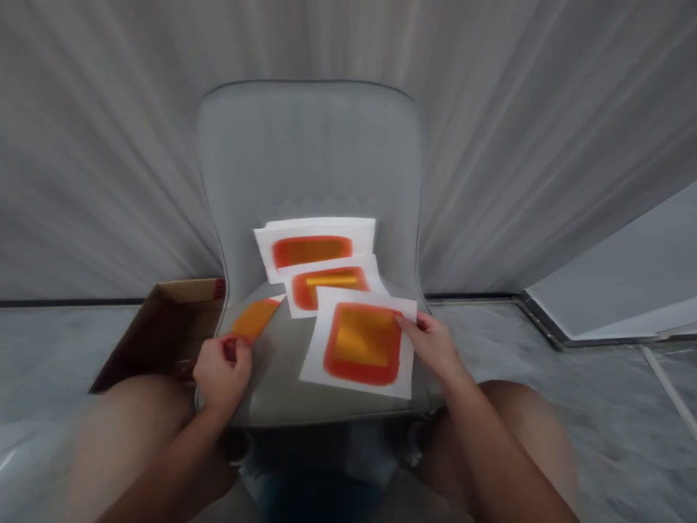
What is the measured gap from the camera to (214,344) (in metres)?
0.360

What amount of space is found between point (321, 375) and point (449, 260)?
0.657m

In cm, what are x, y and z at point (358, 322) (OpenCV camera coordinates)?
(1.7, 14.7, 41.5)

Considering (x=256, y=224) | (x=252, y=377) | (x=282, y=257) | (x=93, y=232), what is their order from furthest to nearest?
(x=93, y=232) > (x=282, y=257) > (x=256, y=224) > (x=252, y=377)

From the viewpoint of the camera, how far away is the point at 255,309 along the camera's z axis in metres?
0.467

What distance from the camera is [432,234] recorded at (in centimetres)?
70.2

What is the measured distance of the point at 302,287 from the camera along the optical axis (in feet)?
1.760

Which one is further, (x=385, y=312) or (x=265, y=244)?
(x=265, y=244)

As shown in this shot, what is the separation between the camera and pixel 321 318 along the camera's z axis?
1.492 feet

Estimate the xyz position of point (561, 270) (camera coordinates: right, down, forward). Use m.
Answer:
(0.816, 0.047, 0.923)

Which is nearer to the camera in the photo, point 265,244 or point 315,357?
point 315,357

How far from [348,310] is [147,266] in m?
0.788

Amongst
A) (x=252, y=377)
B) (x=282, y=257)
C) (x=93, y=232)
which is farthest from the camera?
(x=93, y=232)

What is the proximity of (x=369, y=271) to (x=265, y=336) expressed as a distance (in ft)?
0.943

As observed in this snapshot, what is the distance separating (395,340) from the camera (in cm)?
40.7

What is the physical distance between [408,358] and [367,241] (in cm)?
30.6

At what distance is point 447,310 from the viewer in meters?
1.027

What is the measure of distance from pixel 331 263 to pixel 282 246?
0.124 m

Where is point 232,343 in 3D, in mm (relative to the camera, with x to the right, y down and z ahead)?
(-205, 190, 389)

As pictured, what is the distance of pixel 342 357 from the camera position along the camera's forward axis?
40.9 cm

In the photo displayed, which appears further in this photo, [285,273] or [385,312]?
[285,273]

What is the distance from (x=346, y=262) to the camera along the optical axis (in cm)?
53.2

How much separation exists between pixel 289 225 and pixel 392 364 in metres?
0.395
